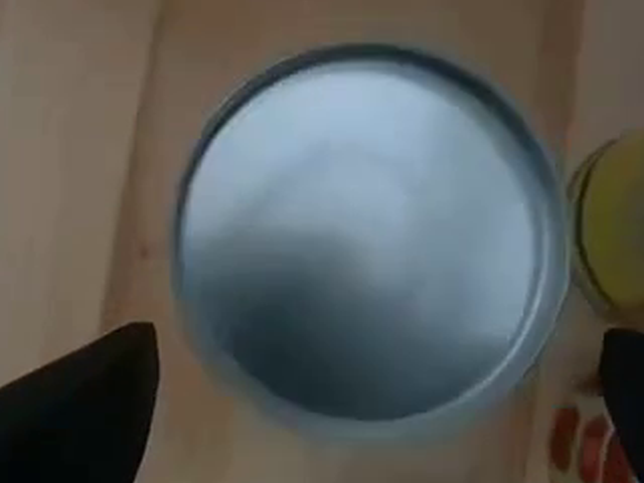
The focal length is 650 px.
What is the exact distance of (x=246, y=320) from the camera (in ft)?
0.382

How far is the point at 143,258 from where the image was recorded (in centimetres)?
20.0

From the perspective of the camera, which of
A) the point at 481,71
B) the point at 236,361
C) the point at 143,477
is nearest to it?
the point at 236,361

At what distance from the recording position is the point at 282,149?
0.120 meters

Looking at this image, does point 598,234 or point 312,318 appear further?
point 598,234

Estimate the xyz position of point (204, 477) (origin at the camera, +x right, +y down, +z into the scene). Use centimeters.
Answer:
(-3.6, 7.2, 19.6)

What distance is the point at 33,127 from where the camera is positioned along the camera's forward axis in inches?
7.91

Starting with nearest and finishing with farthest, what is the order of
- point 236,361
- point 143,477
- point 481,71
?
point 236,361 < point 143,477 < point 481,71

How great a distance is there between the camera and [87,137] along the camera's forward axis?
20.2cm

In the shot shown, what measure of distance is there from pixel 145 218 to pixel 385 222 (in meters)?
0.104

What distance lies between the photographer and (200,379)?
19.9 cm

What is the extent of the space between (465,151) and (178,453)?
0.425 ft

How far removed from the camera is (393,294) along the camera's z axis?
0.120 metres

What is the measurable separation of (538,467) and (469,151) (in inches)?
5.15

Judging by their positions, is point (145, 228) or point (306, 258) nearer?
point (306, 258)

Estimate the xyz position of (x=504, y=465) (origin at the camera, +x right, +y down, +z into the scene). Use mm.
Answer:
(59, 72, 207)

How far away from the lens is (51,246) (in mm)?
197

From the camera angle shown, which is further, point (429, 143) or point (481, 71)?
point (481, 71)

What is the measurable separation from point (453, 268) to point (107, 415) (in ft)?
0.219

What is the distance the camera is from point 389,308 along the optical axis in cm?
12.0

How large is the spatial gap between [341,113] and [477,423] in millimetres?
129

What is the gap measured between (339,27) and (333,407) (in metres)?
0.141

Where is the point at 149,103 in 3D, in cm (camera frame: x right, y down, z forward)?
(-5.4, -4.3, 20.6)
